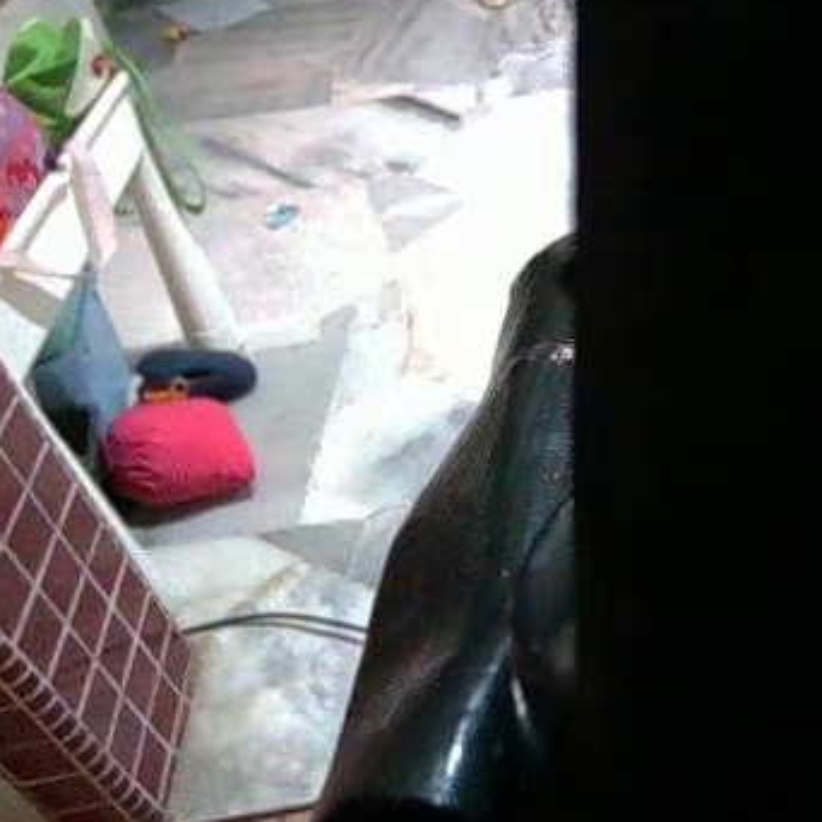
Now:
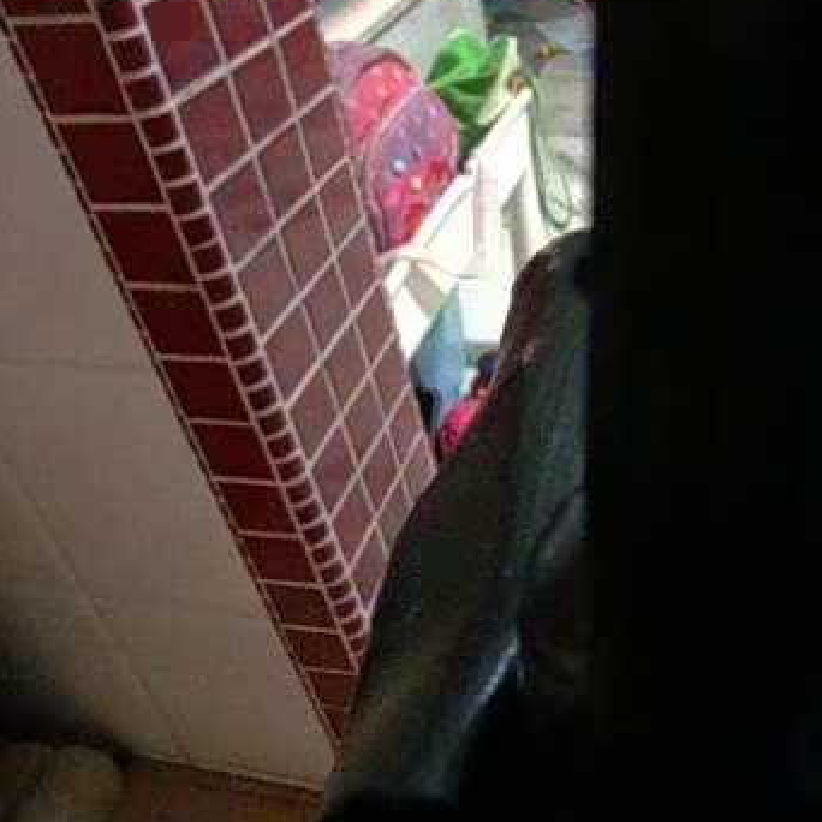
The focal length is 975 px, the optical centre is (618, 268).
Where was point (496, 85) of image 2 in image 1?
[77, 71]
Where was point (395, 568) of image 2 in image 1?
on the gripper
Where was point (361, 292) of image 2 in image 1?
out of view
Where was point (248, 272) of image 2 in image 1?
out of view
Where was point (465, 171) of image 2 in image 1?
[57, 168]
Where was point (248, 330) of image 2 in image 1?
out of view
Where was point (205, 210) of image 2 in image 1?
out of view
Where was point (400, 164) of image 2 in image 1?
out of view
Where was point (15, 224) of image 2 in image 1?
out of view
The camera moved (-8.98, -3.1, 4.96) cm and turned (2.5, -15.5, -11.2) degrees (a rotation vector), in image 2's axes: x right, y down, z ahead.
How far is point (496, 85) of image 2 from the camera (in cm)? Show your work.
Same point in image 1: (77, 71)
Lens distortion: small
Without the rotation = (77, 71) rotated by (-2.5, 15.5, 11.2) degrees = (423, 65)
Shift in x = 423 - 496 = -73 px
Pixels from centre = 423 - 618 = -195 px
Depth = (focal length × move right - pixels from centre × move ahead) / shift = (975 × (-8.98) - (-195) × 4.96) / (-73) = (-8755.5 - (-967.2)) / (-73) = -7788.3 / (-73) = 106.7 cm
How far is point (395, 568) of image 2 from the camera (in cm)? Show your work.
Same point in image 1: it moves with the camera, so can't triangulate
Estimated depth ≈ 7.8 cm
